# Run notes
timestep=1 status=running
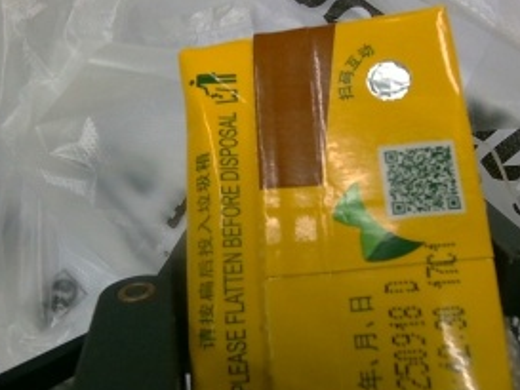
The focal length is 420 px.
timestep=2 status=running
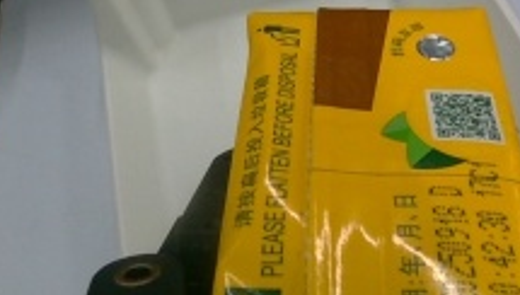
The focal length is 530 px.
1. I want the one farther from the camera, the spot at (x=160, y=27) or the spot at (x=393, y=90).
the spot at (x=160, y=27)
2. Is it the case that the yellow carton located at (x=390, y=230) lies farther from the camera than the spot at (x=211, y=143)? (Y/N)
N
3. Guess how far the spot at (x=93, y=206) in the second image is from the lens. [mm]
312 millimeters
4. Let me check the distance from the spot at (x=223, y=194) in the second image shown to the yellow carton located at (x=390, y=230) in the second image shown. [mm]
29 millimeters
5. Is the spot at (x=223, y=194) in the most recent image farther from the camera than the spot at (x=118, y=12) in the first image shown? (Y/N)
N
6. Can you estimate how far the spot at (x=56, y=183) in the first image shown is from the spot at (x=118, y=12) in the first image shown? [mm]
73 millimeters
